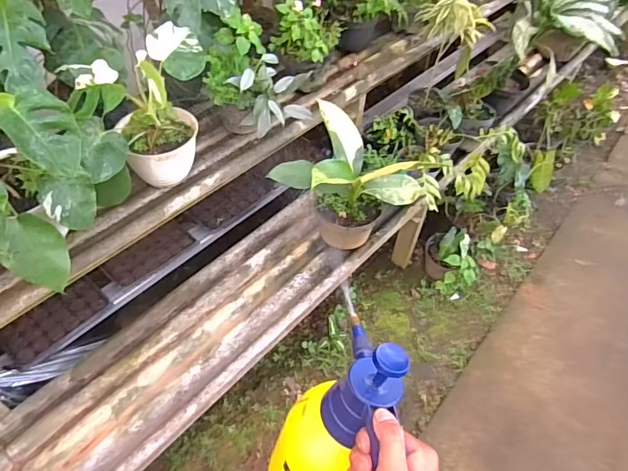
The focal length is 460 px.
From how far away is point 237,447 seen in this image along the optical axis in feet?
4.842

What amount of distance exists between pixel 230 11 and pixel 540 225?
187.1 centimetres

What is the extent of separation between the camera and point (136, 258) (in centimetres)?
138.3

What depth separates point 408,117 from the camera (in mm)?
1760

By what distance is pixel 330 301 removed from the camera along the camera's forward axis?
6.298 feet

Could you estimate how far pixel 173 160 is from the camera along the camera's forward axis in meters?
1.179

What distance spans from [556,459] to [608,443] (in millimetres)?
206

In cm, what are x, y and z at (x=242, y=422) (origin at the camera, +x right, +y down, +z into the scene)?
(-24.1, 63.1, 154.3)

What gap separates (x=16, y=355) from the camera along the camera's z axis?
3.884ft

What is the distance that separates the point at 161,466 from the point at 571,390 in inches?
57.15

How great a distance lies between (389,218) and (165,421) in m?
0.954

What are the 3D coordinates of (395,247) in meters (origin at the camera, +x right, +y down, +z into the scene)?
(0.350, 0.051, 2.021)

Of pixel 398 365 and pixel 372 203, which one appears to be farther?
pixel 372 203

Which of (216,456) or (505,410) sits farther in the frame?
(505,410)

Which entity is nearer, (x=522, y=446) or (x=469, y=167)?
(x=522, y=446)

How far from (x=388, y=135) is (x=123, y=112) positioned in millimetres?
970

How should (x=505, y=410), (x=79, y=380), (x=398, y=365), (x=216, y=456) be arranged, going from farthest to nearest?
(x=505, y=410) → (x=216, y=456) → (x=79, y=380) → (x=398, y=365)

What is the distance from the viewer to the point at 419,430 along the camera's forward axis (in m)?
1.594

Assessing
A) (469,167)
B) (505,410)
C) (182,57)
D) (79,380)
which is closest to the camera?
(182,57)

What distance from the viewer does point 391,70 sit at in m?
1.789

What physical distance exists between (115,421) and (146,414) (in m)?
0.074

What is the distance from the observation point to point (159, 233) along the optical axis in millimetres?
1441

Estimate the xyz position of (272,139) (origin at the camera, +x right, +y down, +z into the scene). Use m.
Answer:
(-0.133, -0.307, 1.467)
